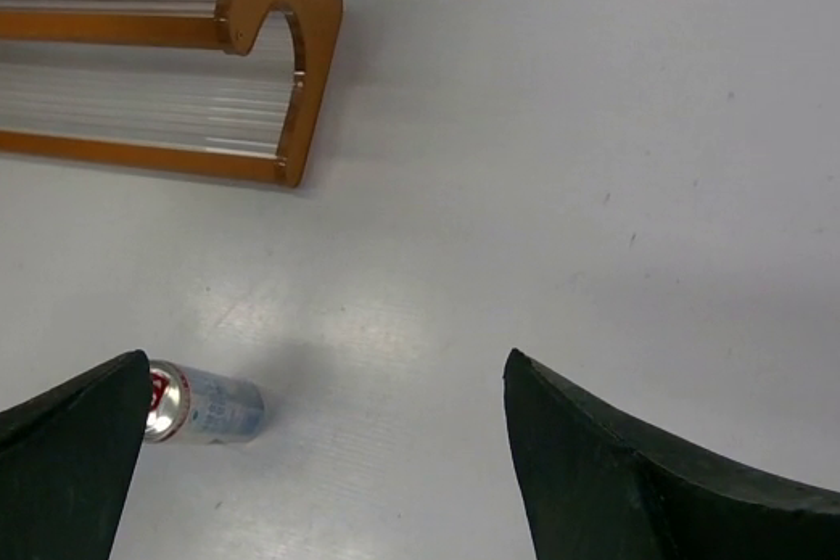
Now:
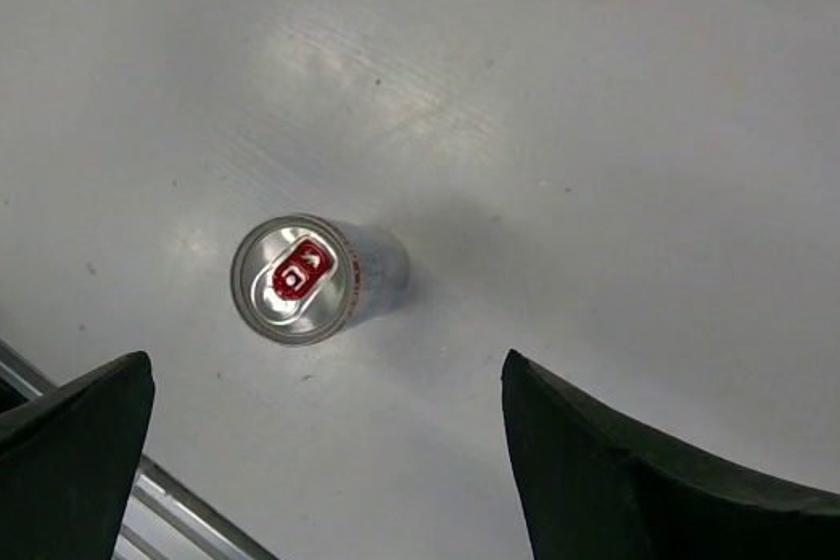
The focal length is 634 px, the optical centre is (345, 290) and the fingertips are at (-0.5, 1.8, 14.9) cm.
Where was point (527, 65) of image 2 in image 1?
[292, 246]
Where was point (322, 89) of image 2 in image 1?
[176, 305]
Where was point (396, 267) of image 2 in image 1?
[250, 397]
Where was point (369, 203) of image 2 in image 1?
[225, 364]
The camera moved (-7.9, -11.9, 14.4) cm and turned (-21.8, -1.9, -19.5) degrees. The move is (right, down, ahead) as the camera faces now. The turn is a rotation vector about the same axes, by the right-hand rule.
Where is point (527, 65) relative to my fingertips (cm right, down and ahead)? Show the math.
In image 1: (292, 246)
Lens distortion: small
Corrected for the turn = (292, 246) rotated by (21.8, 1.9, 19.5) degrees = (372, -25)
Disparity in x = 372 − 527 = -155 px
Pixels from centre = 372 − 345 = 27 px
Depth = (focal length × move right − pixels from centre × move ahead) ÷ disparity = (634 × (-7.9) − 27 × 14.4) ÷ (-155) = (-5008.6 − 388.8) ÷ (-155) = -5397.4 ÷ (-155) = 34.8 cm
Right of the camera ≈ 10.0 cm
Down from the camera ≈ -12.5 cm
Offset = (right, down, depth) − fingertips = (10.0, -12.5, 34.8) − (-0.5, 1.8, 14.9) = (10.5, -14.3, 19.9) cm
Between the fingers? no
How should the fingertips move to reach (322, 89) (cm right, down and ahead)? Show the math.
In image 1: (176, 305)
Lens distortion: small
Corrected for the turn = (176, 305) rotated by (21.8, 1.9, 19.5) degrees = (233, -1)
Disparity in y = -1 − 89 = -90 px
Pixels from centre = -1 − 290 = -291 px
Depth = (focal length × move down − pixels from centre × move ahead) ÷ disparity = (634 × (-11.9) − (-291) × 14.4) ÷ (-90) = (-7544.6 − (-4190.4)) ÷ (-90) = -3354.2 ÷ (-90) = 37.3 cm
Right of the camera = (x − centre x) × depth ÷ focal length = (322 − 345) × 37.3 ÷ 634 = -1.4 cm
Down from the camera = (y − centre y) × depth ÷ focal length = (89 − 290) × 37.3 ÷ 634 = -11.8 cm
Offset = (right, down, depth) − fingertips = (-1.4, -11.8, 37.3) − (-0.5, 1.8, 14.9) = (-0.9, -13.6, 22.4) cm
Between the fingers? no
